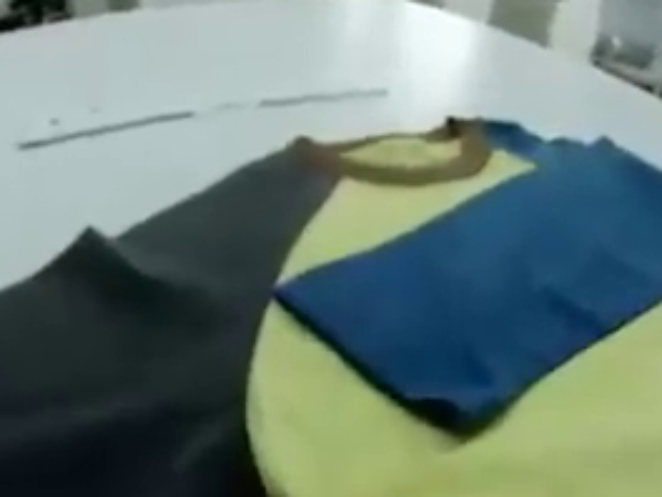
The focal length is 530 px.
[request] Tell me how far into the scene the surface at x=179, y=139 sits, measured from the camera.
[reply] About 32.4 centimetres.
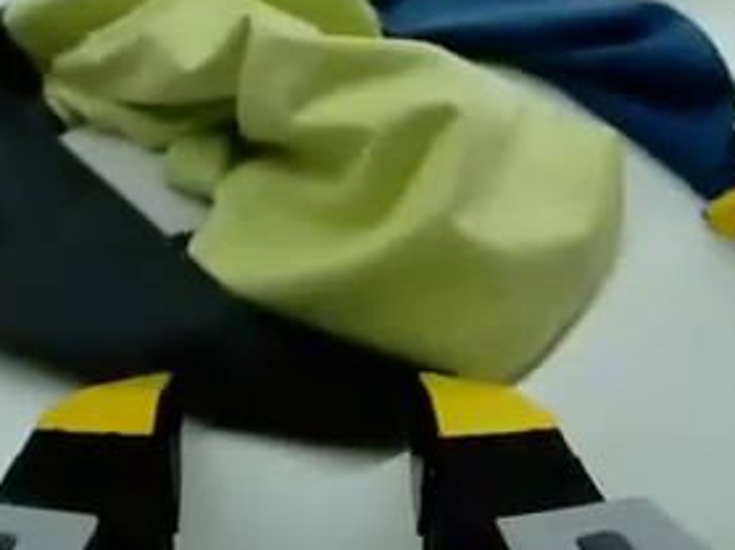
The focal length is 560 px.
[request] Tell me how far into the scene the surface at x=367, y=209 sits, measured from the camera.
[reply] About 14.7 centimetres.
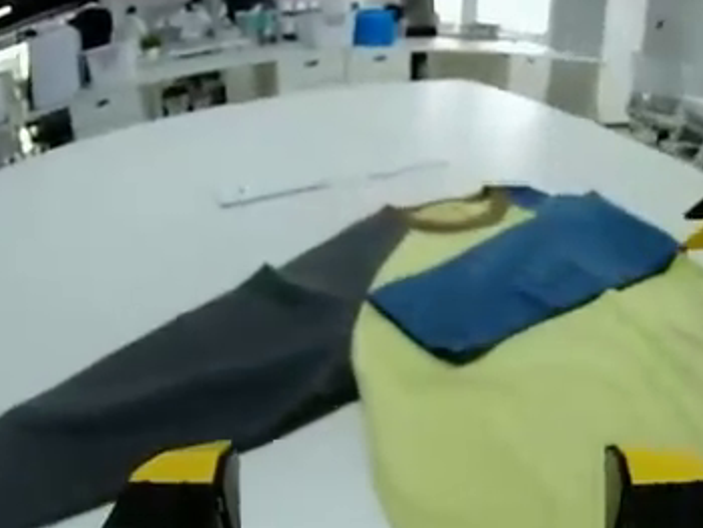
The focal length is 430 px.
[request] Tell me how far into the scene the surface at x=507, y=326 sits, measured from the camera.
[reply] About 26.0 centimetres.
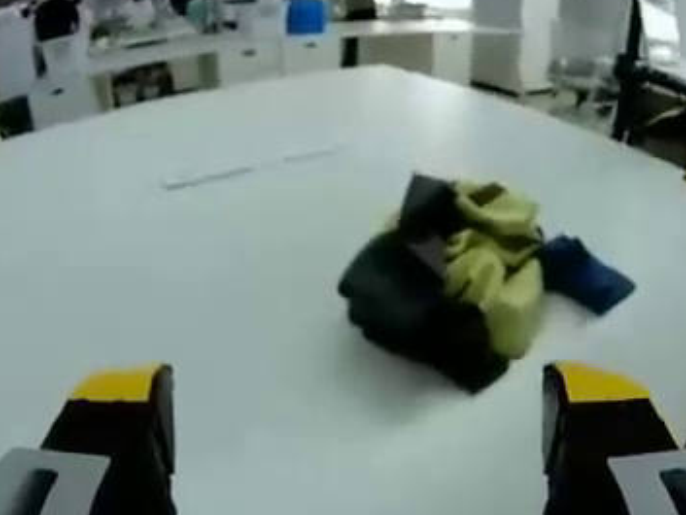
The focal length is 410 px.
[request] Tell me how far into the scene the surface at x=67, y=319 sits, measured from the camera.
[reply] About 31.3 centimetres.
